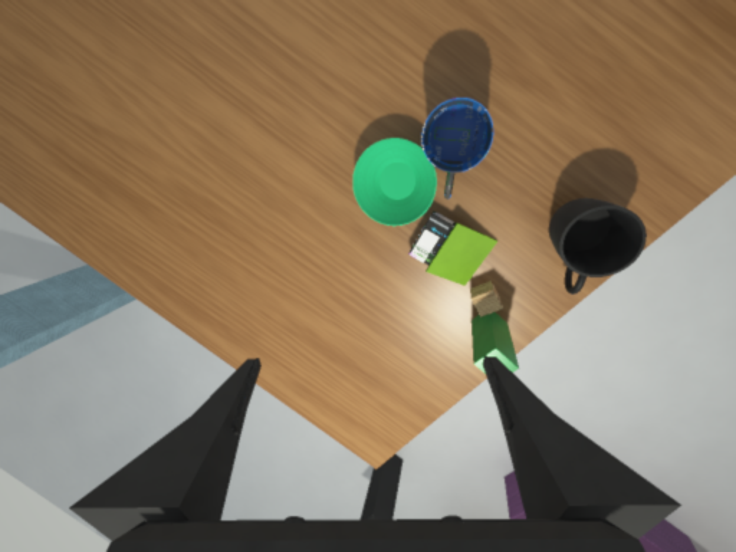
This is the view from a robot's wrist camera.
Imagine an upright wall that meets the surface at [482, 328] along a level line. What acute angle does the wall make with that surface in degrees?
0°
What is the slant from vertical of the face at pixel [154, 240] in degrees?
90°
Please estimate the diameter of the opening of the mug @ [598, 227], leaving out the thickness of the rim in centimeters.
8.5 cm
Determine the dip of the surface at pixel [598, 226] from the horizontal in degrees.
0°
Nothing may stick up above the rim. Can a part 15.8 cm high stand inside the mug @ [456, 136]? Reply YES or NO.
NO
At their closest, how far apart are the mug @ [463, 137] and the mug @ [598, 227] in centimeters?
13.6 cm
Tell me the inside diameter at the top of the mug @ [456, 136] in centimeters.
7.9 cm
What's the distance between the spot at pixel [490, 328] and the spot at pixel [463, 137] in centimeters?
28.4 cm
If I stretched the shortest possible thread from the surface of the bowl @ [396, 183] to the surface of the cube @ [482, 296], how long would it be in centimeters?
15.5 cm
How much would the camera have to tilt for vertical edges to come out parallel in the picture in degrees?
63°
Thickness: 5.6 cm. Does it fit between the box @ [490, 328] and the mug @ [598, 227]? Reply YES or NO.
YES
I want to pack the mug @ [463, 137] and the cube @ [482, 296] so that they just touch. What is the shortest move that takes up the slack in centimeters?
16.2 cm
